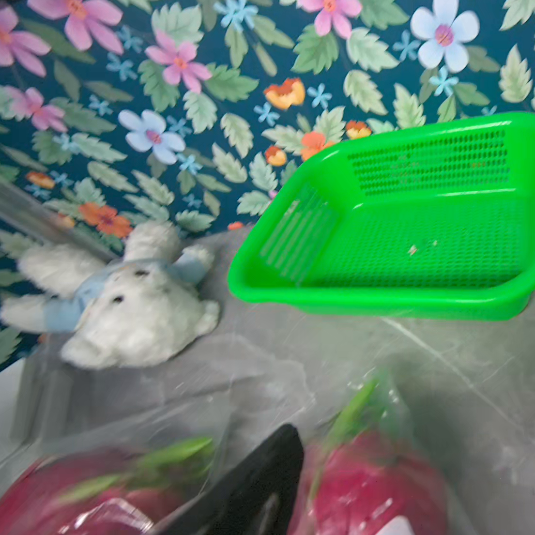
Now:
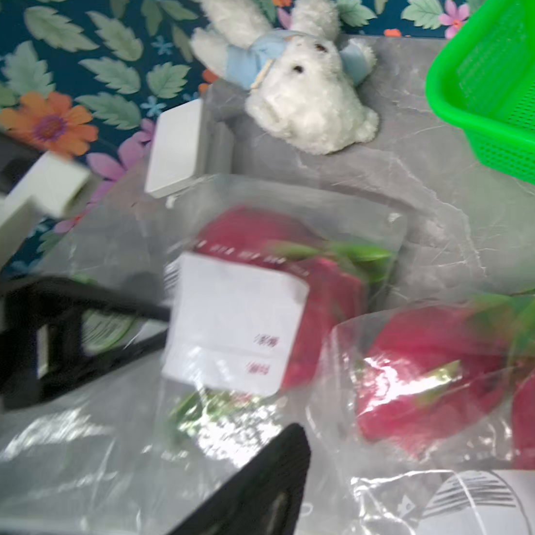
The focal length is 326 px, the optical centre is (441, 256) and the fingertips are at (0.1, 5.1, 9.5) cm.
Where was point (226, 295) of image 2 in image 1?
out of view
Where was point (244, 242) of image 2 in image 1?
[26, 513]
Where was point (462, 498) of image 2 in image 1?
out of view
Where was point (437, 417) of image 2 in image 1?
out of view
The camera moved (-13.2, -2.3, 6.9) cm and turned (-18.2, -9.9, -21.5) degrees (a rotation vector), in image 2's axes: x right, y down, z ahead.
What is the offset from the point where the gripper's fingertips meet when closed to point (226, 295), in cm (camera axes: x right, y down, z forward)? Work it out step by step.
In image 1: out of view, so can't triangulate
Depth by eye ≈ 21.9 cm
Right of the camera = (x - centre x) · depth / focal length = (226 - 441) · 21.9 / 326 = -14.4 cm
Down from the camera = (y - centre y) · depth / focal length = (295 - 256) · 21.9 / 326 = 2.6 cm
Offset = (right, down, depth) - fingertips = (-14.4, 2.6, 21.9) - (0.1, 5.1, 9.5) = (-14.5, -2.5, 12.4) cm
If I closed now, would that point be between the fingertips? no
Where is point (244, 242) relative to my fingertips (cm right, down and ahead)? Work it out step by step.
In image 1: (26, 513)
Lens distortion: small
Without the rotation = (26, 513) rotated by (18.2, 9.9, 21.5) degrees = (147, 240)
Parallax in x = 147 - 244 = -97 px
Pixels from centre = 147 - 441 = -294 px
Depth = (focal length · move right - pixels from centre · move ahead) / parallax = (326 · (-13.2) - (-294) · 6.9) / (-97) = (-4303.2 - (-2028.6)) / (-97) = -2274.6 / (-97) = 23.4 cm
Right of the camera = (x - centre x) · depth / focal length = (244 - 441) · 23.4 / 326 = -14.1 cm
Down from the camera = (y - centre y) · depth / focal length = (242 - 256) · 23.4 / 326 = -1.0 cm
Offset = (right, down, depth) - fingertips = (-14.1, -1.0, 23.4) - (0.1, 5.1, 9.5) = (-14.2, -6.1, 13.9) cm
If I closed now, would that point be between the fingertips? no
